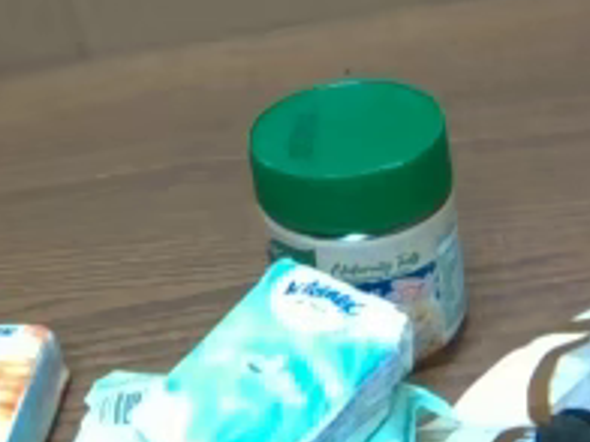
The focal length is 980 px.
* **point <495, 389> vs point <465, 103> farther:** point <465, 103>
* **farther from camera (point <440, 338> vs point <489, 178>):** point <489, 178>
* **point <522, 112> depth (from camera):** 0.501 meters
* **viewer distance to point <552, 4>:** 0.595 meters
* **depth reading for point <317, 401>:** 0.278 meters
